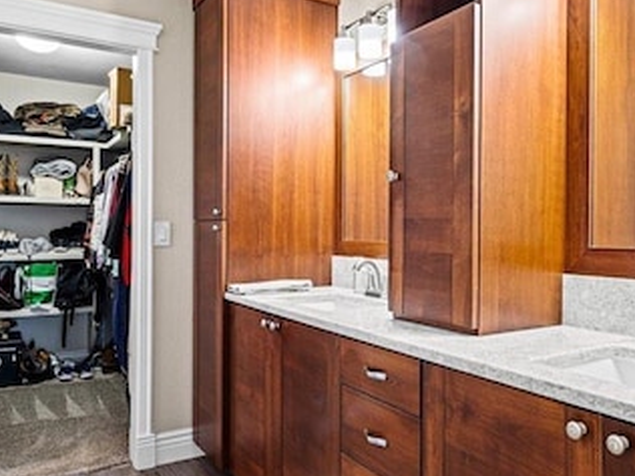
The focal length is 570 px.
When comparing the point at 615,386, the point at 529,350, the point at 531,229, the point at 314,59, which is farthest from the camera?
the point at 314,59

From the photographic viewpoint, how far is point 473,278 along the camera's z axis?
152 cm

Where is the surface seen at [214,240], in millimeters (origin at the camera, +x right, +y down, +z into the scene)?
(-476, 8, 2727)

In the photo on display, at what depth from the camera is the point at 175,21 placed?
9.83 feet

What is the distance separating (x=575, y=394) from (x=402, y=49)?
3.90 ft

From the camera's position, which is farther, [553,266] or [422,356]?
[553,266]

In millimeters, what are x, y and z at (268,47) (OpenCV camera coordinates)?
(-222, -898, 2706)

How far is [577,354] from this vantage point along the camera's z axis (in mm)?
1352

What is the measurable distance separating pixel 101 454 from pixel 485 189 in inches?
97.7

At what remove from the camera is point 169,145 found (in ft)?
9.70

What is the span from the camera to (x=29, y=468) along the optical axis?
2850 millimetres

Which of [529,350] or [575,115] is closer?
[529,350]

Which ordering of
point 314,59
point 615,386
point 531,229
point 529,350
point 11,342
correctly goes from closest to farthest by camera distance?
point 615,386 < point 529,350 < point 531,229 < point 314,59 < point 11,342

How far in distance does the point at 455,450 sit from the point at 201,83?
2.23 metres

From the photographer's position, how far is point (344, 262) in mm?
2755

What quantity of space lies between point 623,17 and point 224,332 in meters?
1.98

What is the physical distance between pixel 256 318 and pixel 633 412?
1589 millimetres

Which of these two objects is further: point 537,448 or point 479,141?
point 479,141

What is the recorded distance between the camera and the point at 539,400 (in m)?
1.09

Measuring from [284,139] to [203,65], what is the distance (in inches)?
22.6

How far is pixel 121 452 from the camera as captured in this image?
303 cm

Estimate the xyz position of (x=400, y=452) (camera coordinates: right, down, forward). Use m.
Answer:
(0.22, 0.56, 1.48)

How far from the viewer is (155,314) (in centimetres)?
293
